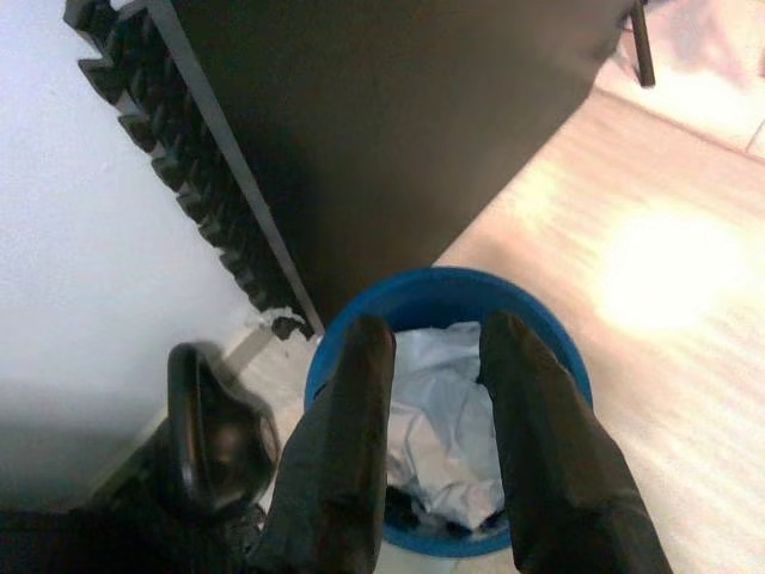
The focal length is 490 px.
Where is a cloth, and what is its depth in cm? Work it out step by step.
Location: (442, 459)
Edges: (424, 329), (449, 519)
Span in pixels = √((449 − 424)² + (519 − 329)²) = 192 px
Real span ≈ 22.8 cm
Depth = focal length × real span ÷ span in pixels = 490 × 22.8 ÷ 192 = 58.2 cm
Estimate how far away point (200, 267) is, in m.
0.62
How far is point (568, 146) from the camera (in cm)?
99.4
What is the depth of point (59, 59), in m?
0.37
